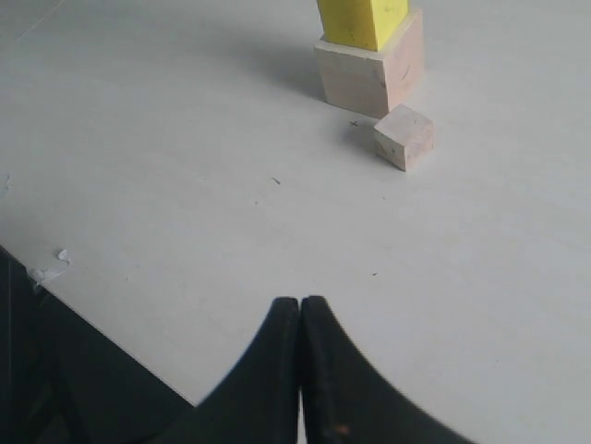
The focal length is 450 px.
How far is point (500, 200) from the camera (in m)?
0.40
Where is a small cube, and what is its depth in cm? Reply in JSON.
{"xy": [404, 135], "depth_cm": 41.9}
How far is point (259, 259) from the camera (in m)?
0.43
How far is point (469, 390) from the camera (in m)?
0.33
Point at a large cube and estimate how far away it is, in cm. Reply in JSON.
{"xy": [370, 78], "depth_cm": 45.0}
